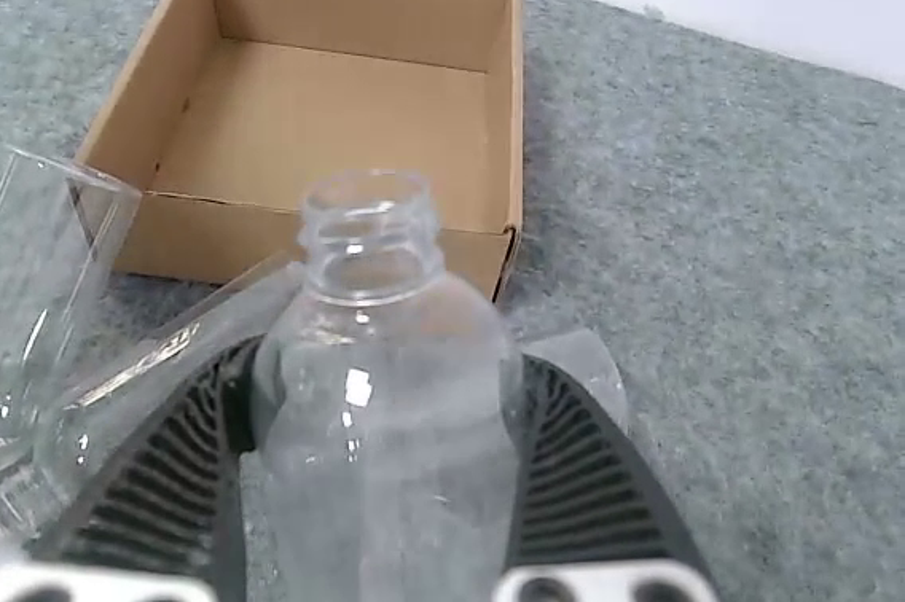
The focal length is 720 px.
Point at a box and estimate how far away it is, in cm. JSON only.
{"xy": [174, 94], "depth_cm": 32.6}
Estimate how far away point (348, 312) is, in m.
0.114
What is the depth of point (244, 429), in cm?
11.4
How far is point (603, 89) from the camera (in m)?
0.381
